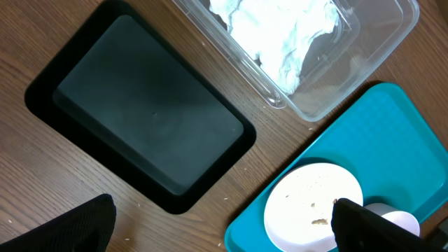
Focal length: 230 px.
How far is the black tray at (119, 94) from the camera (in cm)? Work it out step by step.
Physical span ≈ 29.5 cm
Edge pixels: (66, 45), (211, 185)
Apparent span = sqrt((211 - 66)^2 + (185 - 45)^2) = 202 px
Depth = focal length * physical span / apparent span = 230 * 29.5 / 202 = 33.6 cm
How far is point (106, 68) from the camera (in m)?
0.323
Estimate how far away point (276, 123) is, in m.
0.380
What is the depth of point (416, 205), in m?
0.462
